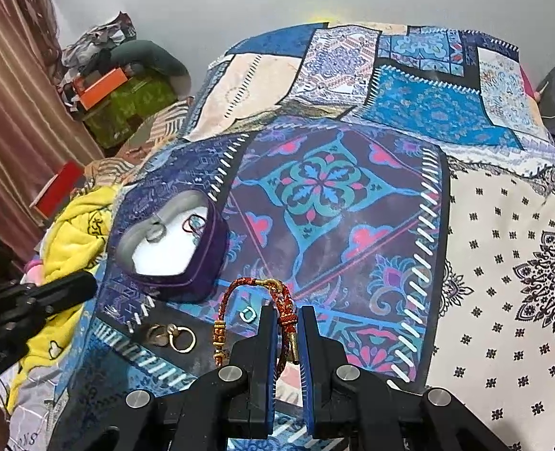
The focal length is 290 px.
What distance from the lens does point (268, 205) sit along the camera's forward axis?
10.11 inches

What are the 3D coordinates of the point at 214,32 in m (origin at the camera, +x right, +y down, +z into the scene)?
(-0.342, -1.046, 1.324)

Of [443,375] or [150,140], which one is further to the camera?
[150,140]

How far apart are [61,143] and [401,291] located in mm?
1995

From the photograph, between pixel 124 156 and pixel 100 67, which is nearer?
pixel 124 156

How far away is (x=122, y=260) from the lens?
0.786ft

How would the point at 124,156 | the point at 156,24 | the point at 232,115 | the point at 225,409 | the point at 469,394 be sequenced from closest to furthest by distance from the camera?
the point at 225,409, the point at 469,394, the point at 232,115, the point at 124,156, the point at 156,24

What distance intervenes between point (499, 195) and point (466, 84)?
0.42 metres

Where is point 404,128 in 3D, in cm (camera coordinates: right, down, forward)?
(17.4, -13.6, 36.6)

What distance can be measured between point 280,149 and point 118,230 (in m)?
0.21

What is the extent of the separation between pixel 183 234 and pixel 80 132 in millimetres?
1831

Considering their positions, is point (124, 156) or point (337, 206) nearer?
point (337, 206)

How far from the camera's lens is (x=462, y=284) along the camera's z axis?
0.17 meters

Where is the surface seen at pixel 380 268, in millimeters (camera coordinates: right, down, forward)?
(72, 29, 195)

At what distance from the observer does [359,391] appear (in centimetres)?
6.7

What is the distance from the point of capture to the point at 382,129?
11.90 inches

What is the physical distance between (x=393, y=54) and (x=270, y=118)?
37.1 cm

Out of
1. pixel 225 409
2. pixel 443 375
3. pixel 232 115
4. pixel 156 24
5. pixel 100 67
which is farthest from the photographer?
pixel 156 24

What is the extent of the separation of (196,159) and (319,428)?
0.31 meters

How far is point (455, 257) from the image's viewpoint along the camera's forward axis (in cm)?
18.0

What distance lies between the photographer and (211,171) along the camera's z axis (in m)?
0.31

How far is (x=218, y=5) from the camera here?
46.60 inches

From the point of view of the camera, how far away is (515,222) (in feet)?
0.56
